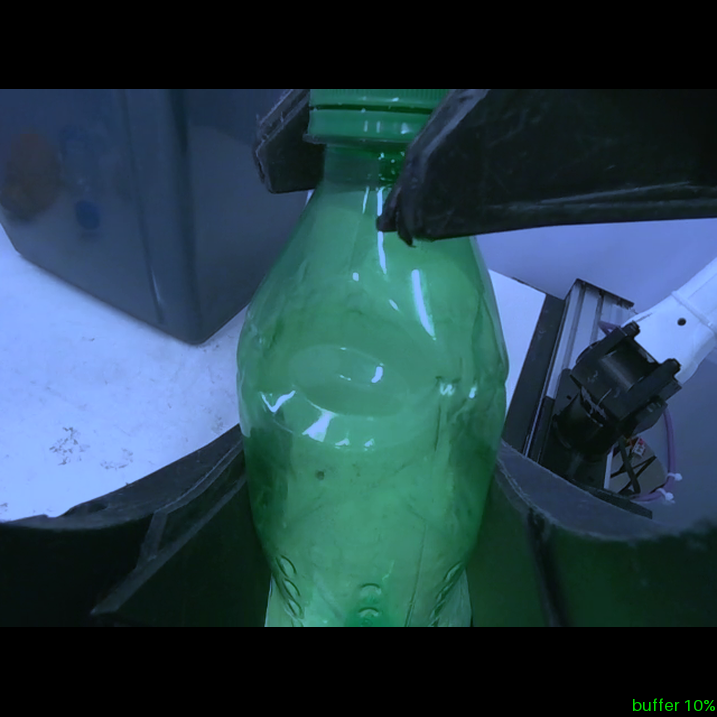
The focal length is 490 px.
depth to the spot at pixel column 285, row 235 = 57.9cm
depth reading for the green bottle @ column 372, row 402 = 8.2cm
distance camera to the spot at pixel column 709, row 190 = 8.9cm
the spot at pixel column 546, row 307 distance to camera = 68.8cm
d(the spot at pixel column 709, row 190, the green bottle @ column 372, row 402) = 7.7cm
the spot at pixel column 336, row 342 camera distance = 8.3cm
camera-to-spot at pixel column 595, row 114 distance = 7.7cm
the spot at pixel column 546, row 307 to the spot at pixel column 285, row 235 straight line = 38.1cm
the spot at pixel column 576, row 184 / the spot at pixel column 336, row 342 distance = 4.9cm
